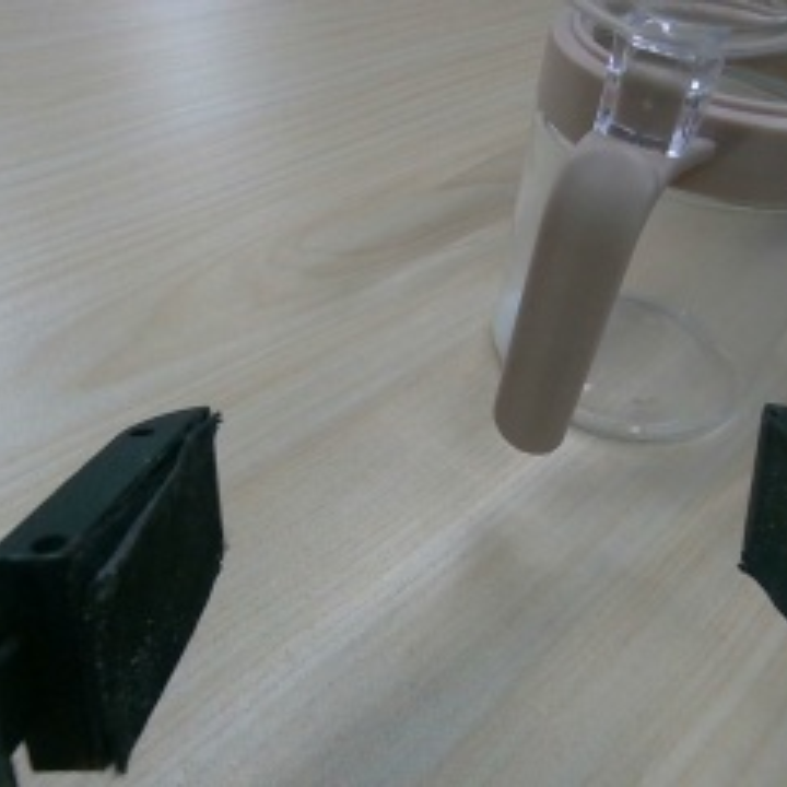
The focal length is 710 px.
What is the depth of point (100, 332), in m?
0.21
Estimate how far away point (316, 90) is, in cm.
34.5
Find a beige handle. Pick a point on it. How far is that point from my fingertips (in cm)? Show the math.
Where the fingertips would meet: at (490, 441), depth ≈ 11.4 cm
Beige handle: at (611, 185), depth ≈ 12.4 cm
Ahead = object depth - fingertip depth = 12.4 - 11.4 = 1.0 cm
Right of the fingertips ≈ 2.2 cm
Down from the fingertips ≈ -4.4 cm
Straight-line distance = √(ahead² + right² + down²) = √(1.0² + 2.2² + (-4.4)²) = 5.0 cm
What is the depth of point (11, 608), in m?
0.06
